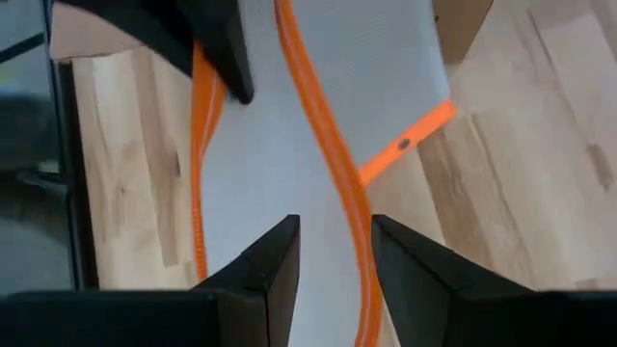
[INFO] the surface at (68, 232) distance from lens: 37.8 centimeters.
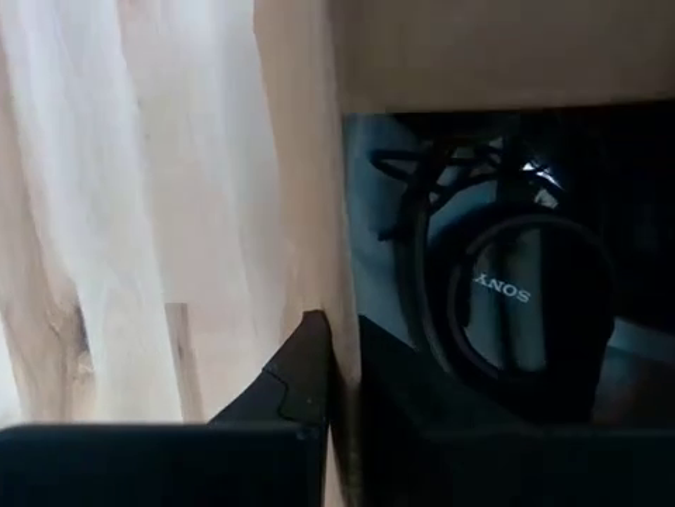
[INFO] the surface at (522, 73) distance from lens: 19.7 centimeters.
